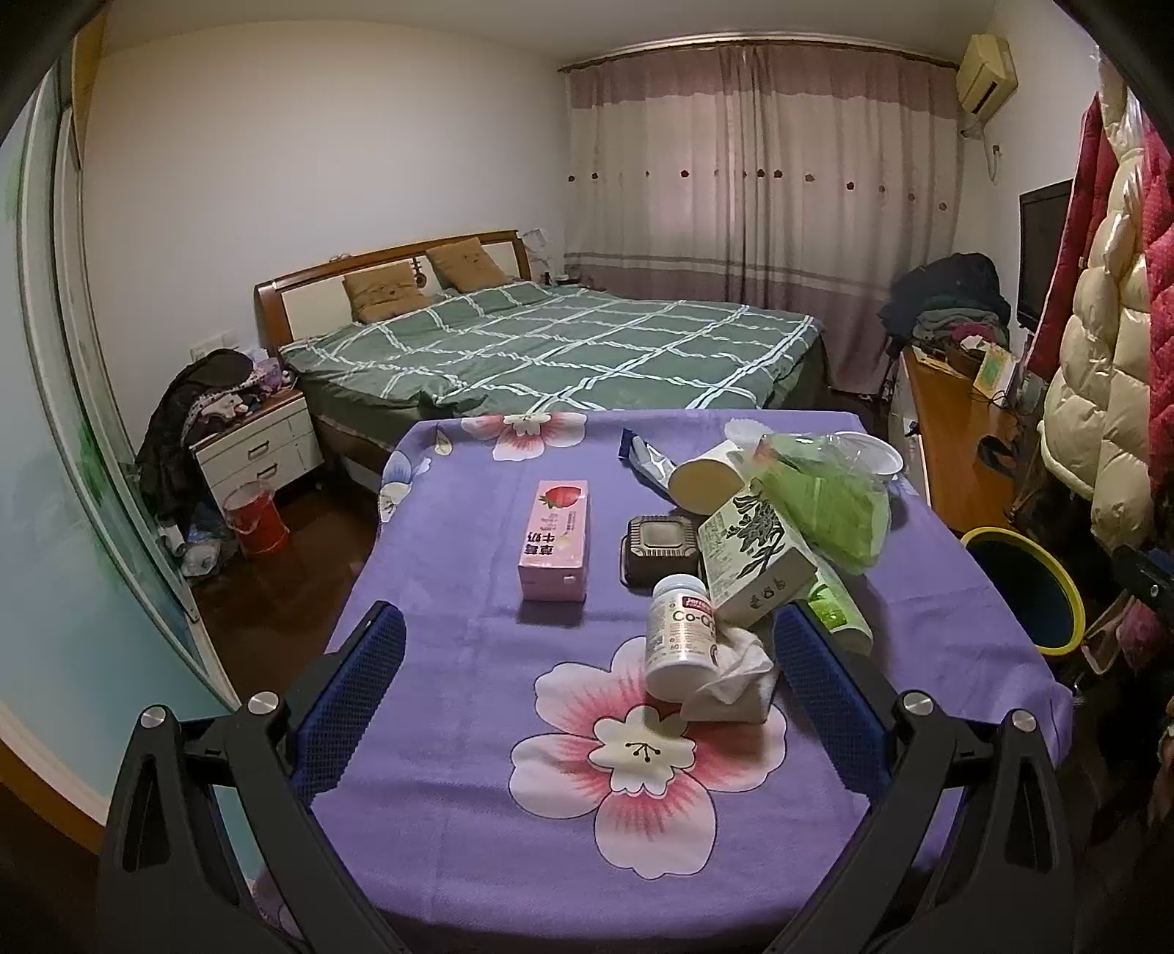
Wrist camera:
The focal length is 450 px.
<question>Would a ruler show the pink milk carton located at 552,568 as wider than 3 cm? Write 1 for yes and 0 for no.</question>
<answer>1</answer>
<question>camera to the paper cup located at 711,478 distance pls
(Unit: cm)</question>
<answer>41.1</answer>
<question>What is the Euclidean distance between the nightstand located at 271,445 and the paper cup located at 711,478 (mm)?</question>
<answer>1941</answer>
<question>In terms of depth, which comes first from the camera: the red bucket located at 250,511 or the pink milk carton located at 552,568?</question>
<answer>pink milk carton</answer>
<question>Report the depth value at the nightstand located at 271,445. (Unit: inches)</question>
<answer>64.6</answer>
